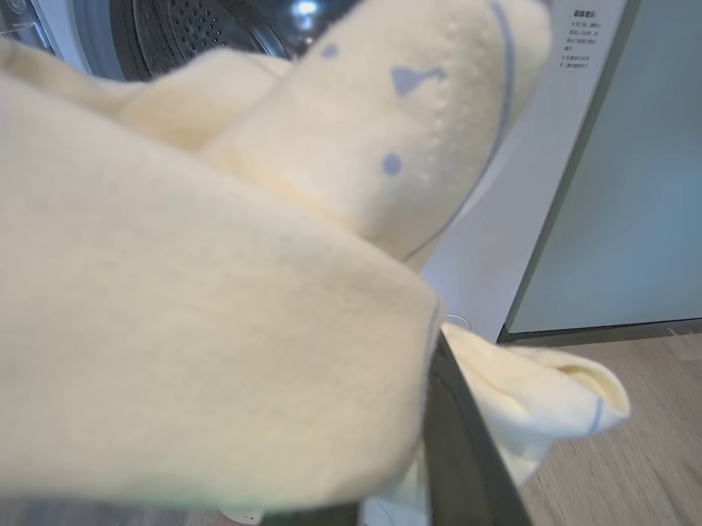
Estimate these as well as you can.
How far off is pixel [88, 50] from whoever took this picture?
12.1 inches
Which sits further from the lens, pixel [700, 153] or pixel [584, 500]?
pixel [584, 500]
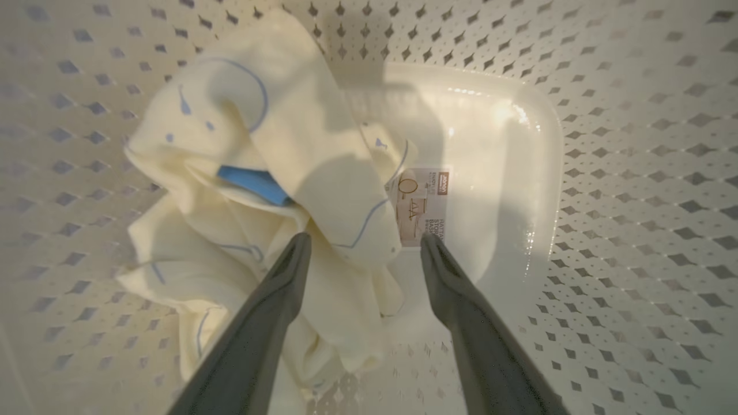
How far off is pixel [421, 108] from whoever took this picture?
6.9 inches
Which sits further from the lens, pixel [503, 227] or pixel [665, 396]?
pixel [503, 227]
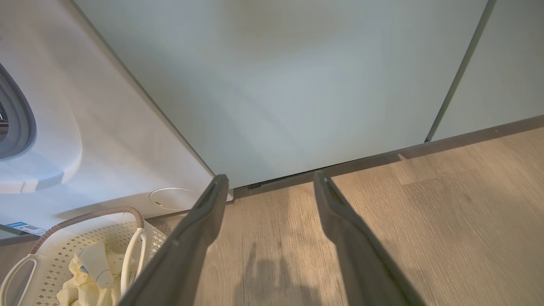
How far off is pixel [174, 160] from whoever took this picture?
13.9 inches
Which sits further from the lens, pixel [322, 272] or pixel [231, 22]?
pixel [322, 272]
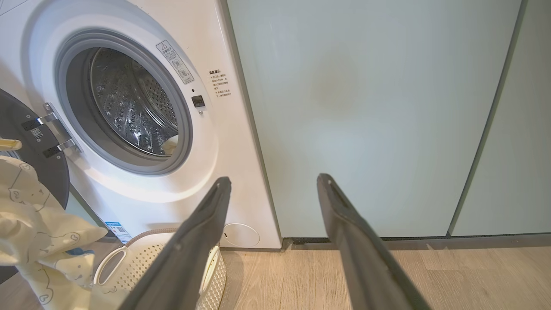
How far off is pixel [58, 62] from whoever took this picture?
16.3 inches
Which sits further from the lens, pixel [126, 99] or pixel [427, 200]?
pixel [126, 99]
